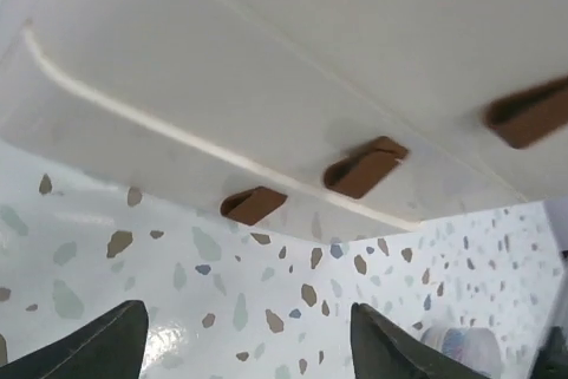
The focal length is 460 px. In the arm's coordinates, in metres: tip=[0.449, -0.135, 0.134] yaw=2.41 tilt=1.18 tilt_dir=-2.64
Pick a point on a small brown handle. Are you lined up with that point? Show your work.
Small brown handle: pixel (522, 118)
Where the gripper would land if lowered vertically: (105, 321)
Error right in the image ≈ 0.067 m
Error up in the image ≈ 0.064 m
Image right, in the arm's axes = (cos(yaw), sin(yaw)) = (cos(2.41), sin(2.41)) = (-0.744, 0.668)
Image up, in the arm's axes = (-sin(yaw), cos(yaw)) = (-0.668, -0.744)
Move = error right · image right + error up · image up = 0.067 · (-0.744, 0.668) + 0.064 · (-0.668, -0.744) = (-0.093, -0.003) m
Goal = tip + move = (0.449, -0.135) + (-0.093, -0.003) = (0.356, -0.138) m
Distance to move = √((-0.093)² + (-0.003)²) = 0.093 m
Lined up (within 0.02 m)? 0.093 ≥ 0.02, so no
